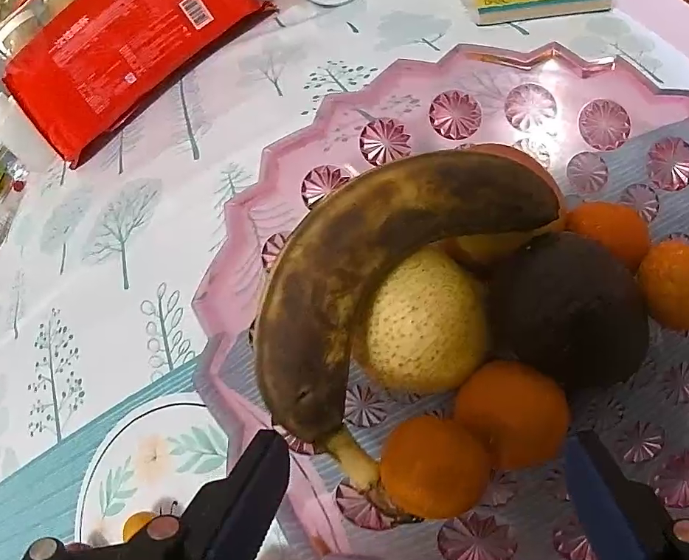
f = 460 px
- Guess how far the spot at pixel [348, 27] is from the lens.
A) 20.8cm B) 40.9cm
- B
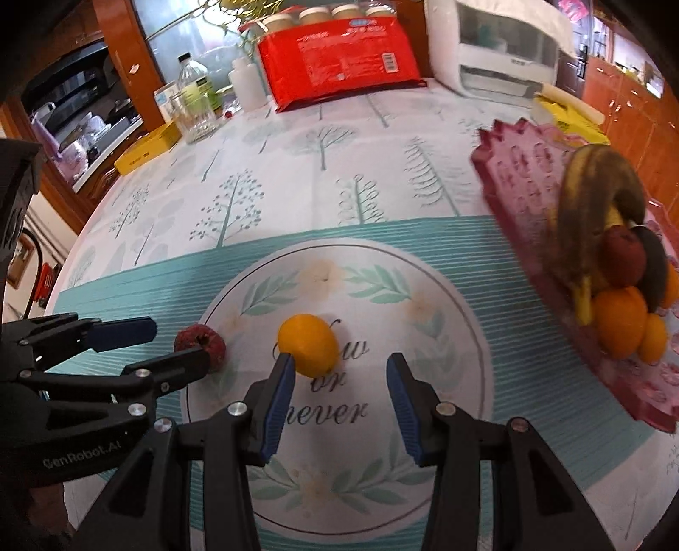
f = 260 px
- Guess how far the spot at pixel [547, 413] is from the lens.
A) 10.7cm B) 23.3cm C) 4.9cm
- A
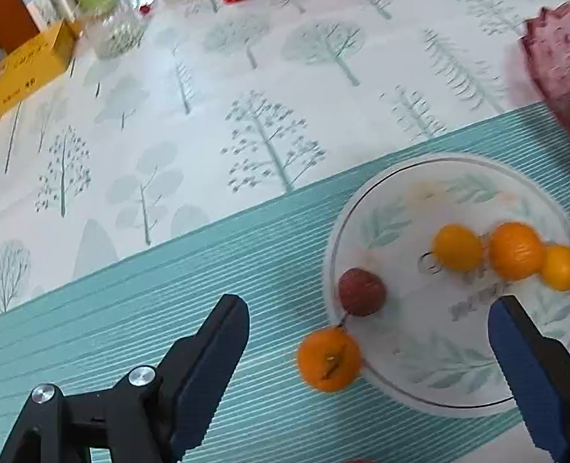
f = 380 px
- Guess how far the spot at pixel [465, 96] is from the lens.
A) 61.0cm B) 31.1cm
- B
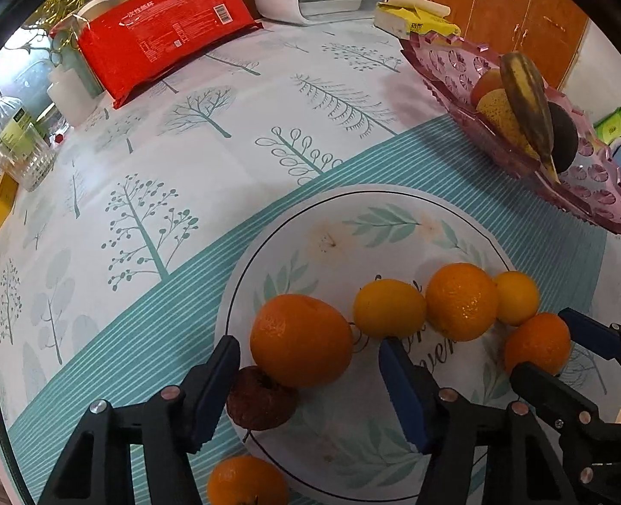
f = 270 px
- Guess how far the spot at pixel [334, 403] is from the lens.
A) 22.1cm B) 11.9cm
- B
